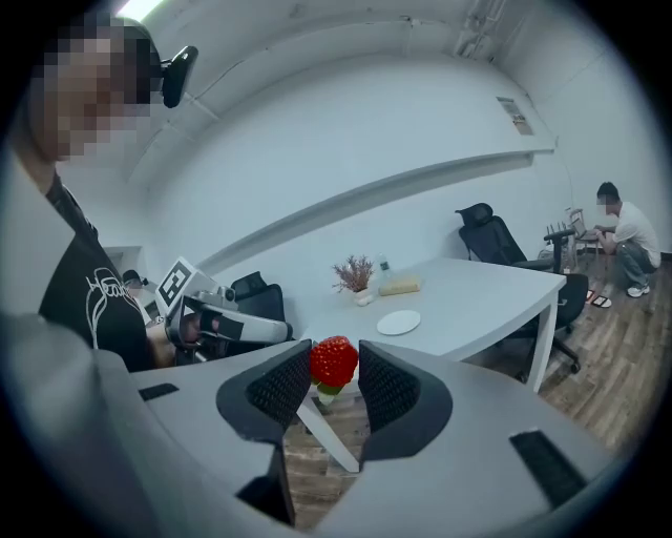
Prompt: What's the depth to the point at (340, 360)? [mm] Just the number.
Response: 100

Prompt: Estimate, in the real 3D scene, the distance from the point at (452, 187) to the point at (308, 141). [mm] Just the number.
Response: 1290

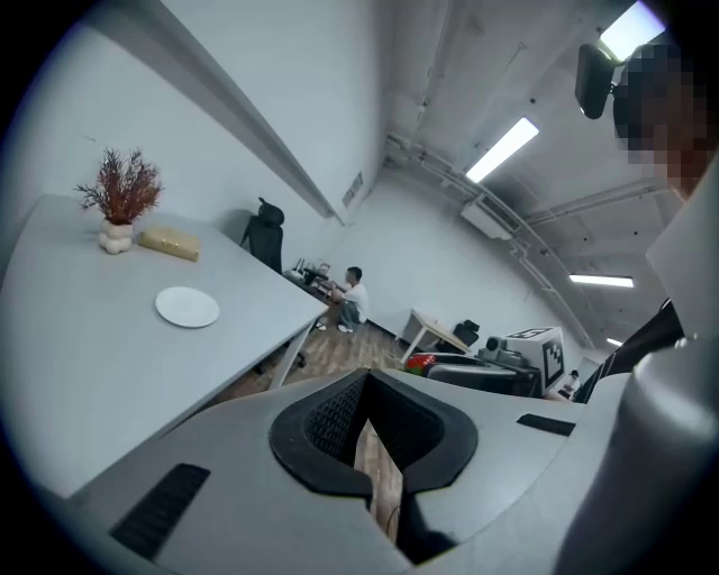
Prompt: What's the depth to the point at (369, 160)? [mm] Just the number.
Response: 2209

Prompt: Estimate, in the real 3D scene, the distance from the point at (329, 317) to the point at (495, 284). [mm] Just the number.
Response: 3391

